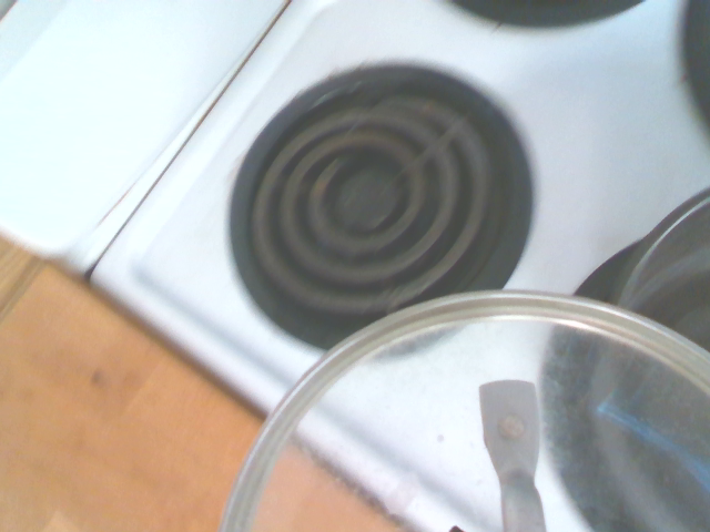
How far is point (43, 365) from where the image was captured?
40.4 centimetres

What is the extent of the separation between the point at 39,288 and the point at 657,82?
0.390 m

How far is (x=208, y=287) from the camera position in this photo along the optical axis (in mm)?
405

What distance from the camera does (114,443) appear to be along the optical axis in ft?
1.245

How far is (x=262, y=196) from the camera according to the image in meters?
0.413

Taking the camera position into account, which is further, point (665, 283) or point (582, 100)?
point (582, 100)

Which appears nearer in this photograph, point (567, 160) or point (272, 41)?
point (567, 160)

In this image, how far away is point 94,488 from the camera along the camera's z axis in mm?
373

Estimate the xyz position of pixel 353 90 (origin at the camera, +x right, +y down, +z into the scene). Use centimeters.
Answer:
(-0.2, -10.8, 42.7)

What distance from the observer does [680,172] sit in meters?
0.373

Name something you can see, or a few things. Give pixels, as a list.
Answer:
- lid [421,444]

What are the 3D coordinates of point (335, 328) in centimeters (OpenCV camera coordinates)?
(-1.2, 3.9, 38.1)

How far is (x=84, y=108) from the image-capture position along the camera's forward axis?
46.7 cm

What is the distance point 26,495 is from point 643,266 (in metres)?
0.347

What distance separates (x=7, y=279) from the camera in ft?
1.408

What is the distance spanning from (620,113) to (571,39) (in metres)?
0.058

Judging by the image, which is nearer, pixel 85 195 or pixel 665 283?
pixel 665 283

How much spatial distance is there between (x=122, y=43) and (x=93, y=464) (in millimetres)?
286
